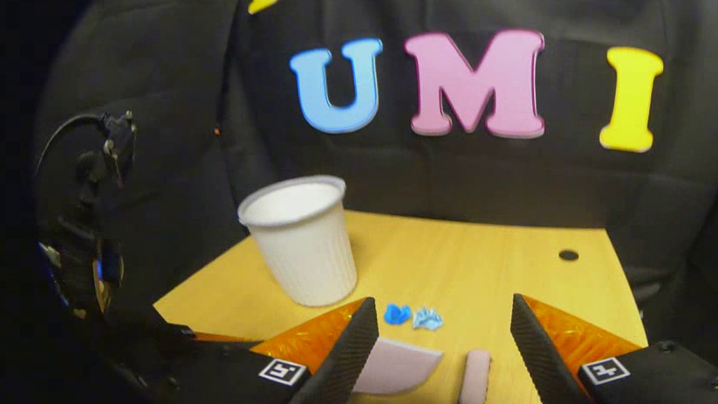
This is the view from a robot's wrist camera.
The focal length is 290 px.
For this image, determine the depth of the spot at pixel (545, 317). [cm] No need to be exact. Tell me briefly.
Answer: Maybe 10 centimeters.
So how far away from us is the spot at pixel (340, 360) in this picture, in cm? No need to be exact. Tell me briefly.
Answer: Estimated at 9 centimeters.
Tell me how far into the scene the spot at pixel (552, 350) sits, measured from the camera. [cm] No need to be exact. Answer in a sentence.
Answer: Its depth is about 7 centimeters.
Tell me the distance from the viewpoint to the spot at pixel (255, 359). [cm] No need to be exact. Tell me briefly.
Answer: 8 centimeters, roughly.
